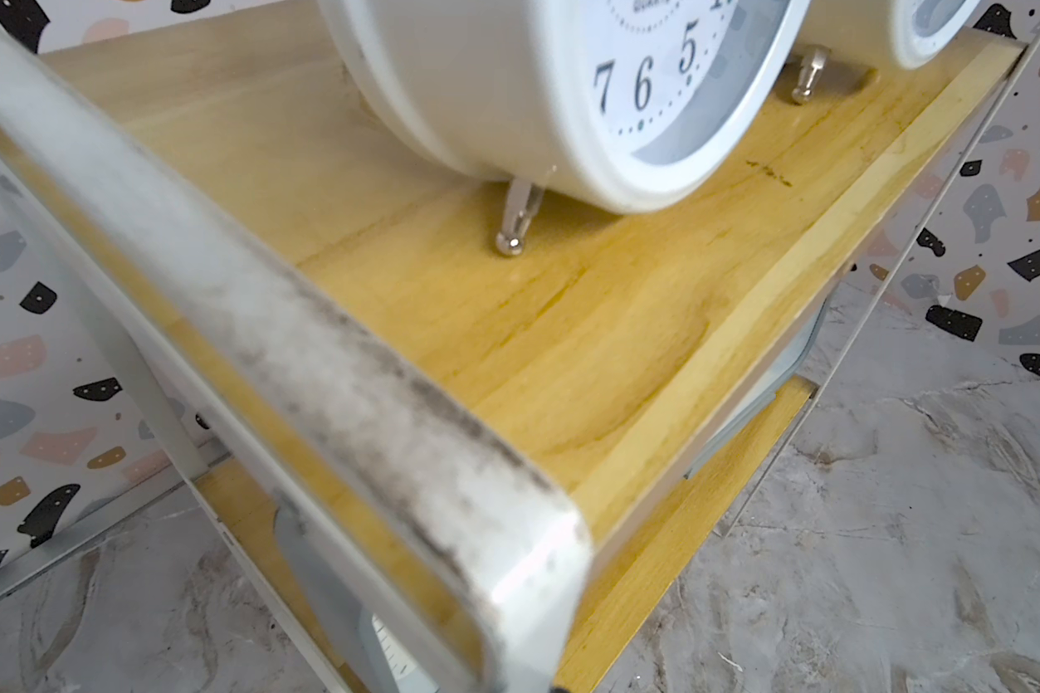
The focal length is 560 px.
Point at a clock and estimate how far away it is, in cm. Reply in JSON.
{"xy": [561, 30], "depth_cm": 6.7}
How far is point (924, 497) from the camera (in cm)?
48.7
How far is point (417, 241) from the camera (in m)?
0.109
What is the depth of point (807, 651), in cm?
39.7
